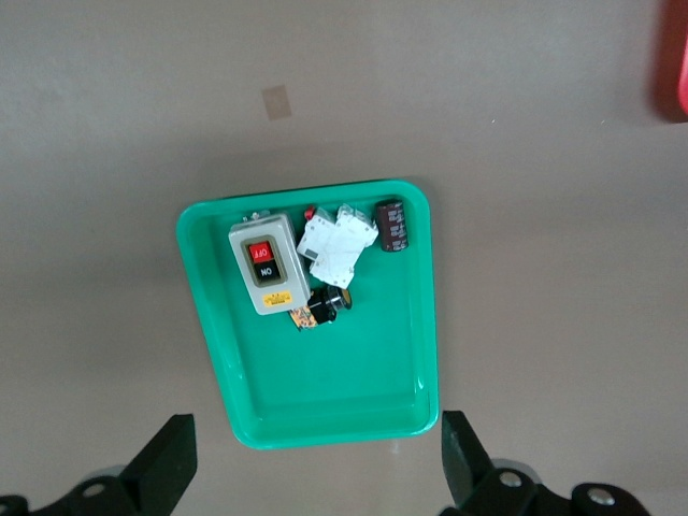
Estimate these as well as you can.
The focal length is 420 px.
> Tell me if the green tray would slide into a 10 cm opening without touching the sides. True or false?
false
> What depth does the camera see the green tray at? Reply in plain English.
Relative to the camera, the green tray sits at a depth of 53.3 cm.
